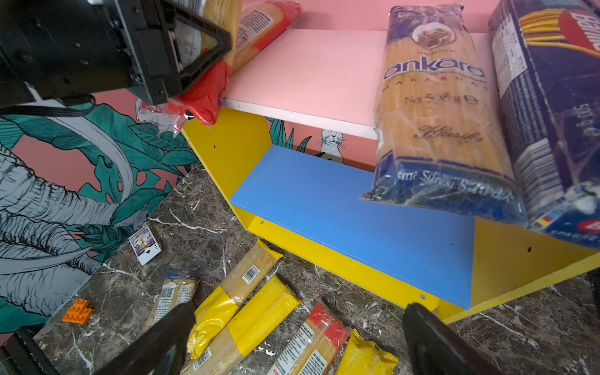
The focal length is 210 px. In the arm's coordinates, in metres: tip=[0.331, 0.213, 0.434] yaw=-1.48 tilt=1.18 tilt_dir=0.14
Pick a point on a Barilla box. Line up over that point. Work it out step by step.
Barilla box: at (544, 34)
Going straight down, the gripper lands at: (324, 369)
Offset right in the image: about 0.185 m
Offset up in the image: about 0.159 m
Image right, in the arm's axes = (cos(yaw), sin(yaw)) = (cos(-1.48), sin(-1.48)) = (0.091, -0.996)
Image up, in the arm's axes = (-sin(yaw), cos(yaw)) = (0.996, 0.091)
Move = offset right * image right + offset up * image up = 0.185 * (0.091, -0.996) + 0.159 * (0.996, 0.091) = (0.175, -0.170) m
Goal = tip + move = (0.331, 0.213) + (0.175, -0.170) = (0.506, 0.043) m
Distance to move = sqrt(0.175^2 + (-0.170)^2) = 0.244 m
Lined up before the move (within 0.02 m)? 0.244 >= 0.02, so no
